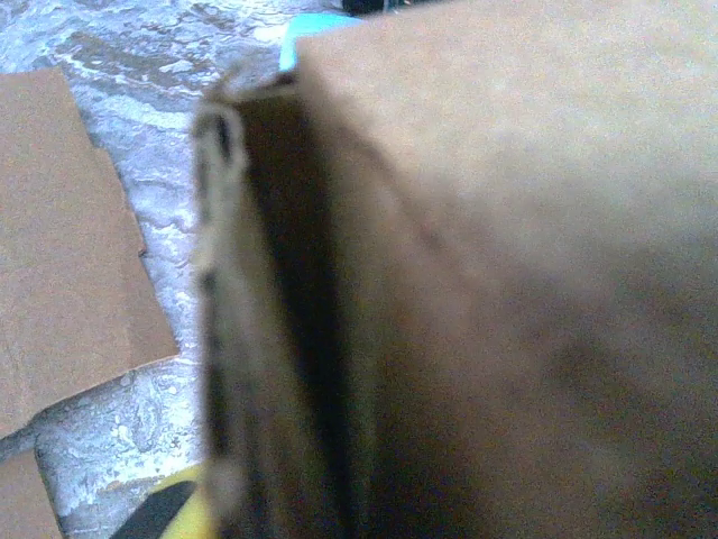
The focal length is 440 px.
please estimate depth for the surface at (x=66, y=135)
Give it in cm.

Depth: 19.6 centimetres.

the depth at the surface at (x=99, y=83) (cm)?

22.3 centimetres, roughly.

Which has the lower depth value, the surface at (x=138, y=265) or the surface at (x=88, y=370)?

The surface at (x=88, y=370), it seems.

